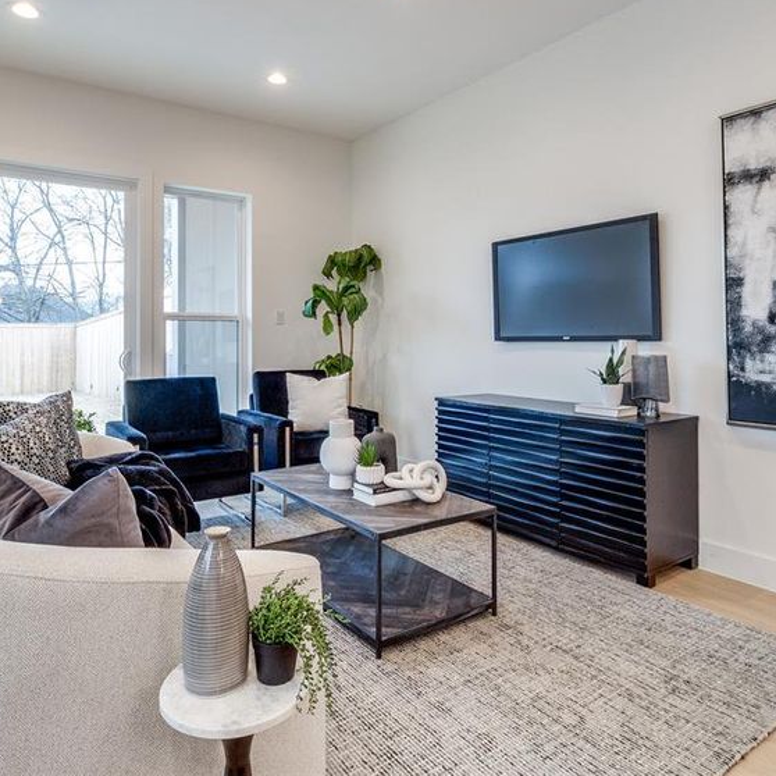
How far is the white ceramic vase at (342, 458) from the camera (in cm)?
267.6
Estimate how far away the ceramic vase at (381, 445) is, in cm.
349.2
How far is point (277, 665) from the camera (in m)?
1.035
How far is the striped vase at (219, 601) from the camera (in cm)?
99.3
